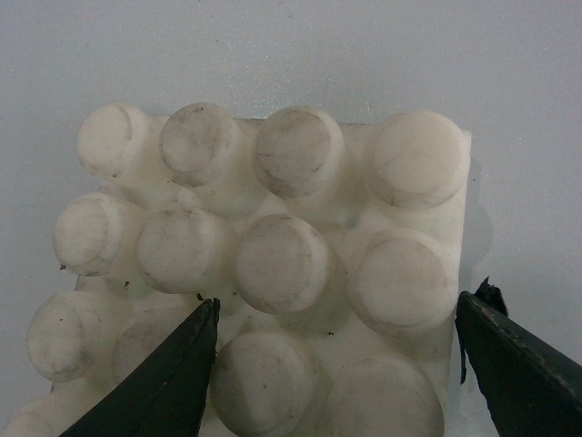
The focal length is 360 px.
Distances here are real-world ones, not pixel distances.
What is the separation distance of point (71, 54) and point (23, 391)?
15.4 cm

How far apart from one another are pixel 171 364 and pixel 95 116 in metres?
0.08

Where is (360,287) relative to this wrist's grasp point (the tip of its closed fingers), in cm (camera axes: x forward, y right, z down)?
(-1.6, 0.8, -0.7)

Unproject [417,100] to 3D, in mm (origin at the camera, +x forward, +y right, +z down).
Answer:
(124, 44, -42)

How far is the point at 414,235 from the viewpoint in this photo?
8.4 cm

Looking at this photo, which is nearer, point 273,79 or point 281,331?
point 281,331

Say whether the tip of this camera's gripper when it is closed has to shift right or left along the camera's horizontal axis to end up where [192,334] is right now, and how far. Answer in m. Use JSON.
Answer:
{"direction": "left", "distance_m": 0.031}

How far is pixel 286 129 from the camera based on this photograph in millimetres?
93

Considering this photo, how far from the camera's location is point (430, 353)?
0.296 ft

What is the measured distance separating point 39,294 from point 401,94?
168 millimetres

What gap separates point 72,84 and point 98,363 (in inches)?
5.20

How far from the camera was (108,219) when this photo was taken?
0.352 feet

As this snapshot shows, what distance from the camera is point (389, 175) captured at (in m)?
0.09

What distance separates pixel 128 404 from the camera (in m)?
0.06

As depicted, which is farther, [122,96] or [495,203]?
[122,96]

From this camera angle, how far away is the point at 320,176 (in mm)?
89

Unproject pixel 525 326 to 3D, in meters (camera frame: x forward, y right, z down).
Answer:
(0.107, 0.069, 0.031)

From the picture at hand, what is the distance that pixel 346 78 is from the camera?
0.436 feet

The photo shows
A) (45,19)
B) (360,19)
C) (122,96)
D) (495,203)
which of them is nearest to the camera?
(495,203)

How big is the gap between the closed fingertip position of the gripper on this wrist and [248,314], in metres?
0.02

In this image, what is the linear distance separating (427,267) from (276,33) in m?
0.11

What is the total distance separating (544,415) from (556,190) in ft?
0.23

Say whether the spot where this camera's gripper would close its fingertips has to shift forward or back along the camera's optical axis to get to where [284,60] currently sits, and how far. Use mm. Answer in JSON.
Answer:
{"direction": "forward", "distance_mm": 41}

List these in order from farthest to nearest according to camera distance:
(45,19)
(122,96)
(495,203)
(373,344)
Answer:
(45,19) → (122,96) → (495,203) → (373,344)

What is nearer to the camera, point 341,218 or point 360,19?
point 341,218

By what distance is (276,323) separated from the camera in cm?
10.0

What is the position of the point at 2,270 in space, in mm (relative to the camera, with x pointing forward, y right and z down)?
(162, -131, 22)
